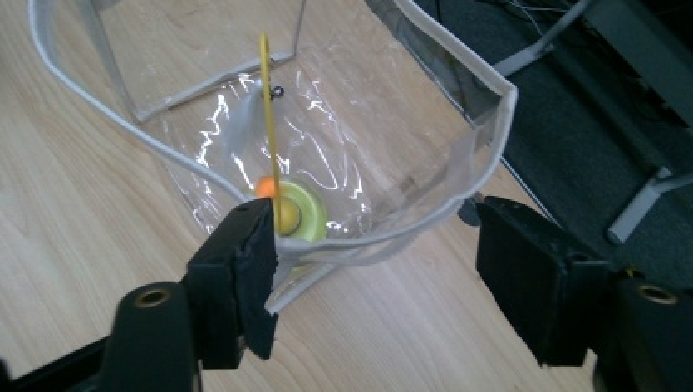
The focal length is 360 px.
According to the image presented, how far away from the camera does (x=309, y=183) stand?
39.6cm

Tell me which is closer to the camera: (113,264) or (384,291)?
(113,264)

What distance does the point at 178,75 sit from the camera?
39.9cm

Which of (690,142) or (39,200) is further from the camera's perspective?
(690,142)

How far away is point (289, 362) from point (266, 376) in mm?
23

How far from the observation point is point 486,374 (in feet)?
1.236

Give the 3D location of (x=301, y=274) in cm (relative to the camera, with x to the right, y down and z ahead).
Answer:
(-4.5, 7.8, 36.0)

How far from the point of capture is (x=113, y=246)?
326 mm

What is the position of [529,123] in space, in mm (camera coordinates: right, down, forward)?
(759, -300, 1492)

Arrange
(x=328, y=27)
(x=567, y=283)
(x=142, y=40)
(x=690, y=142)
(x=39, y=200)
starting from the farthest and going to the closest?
(x=690, y=142), (x=328, y=27), (x=142, y=40), (x=39, y=200), (x=567, y=283)

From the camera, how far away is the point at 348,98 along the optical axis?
448 millimetres

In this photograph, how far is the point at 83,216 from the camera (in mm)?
328

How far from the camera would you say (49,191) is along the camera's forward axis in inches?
12.87

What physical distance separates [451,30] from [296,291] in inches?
60.43

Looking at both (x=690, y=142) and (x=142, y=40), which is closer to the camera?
(x=142, y=40)

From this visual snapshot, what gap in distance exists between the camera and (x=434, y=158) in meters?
0.454

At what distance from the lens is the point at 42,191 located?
32.5 cm

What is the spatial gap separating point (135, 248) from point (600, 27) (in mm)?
1757

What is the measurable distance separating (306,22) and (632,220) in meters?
1.543

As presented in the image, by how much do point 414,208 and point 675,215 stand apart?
68.06 inches

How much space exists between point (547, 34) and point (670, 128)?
0.799 meters

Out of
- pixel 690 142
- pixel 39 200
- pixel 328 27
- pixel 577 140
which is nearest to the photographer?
pixel 39 200

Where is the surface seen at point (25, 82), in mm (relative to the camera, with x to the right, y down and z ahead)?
(-316, -112, 354)
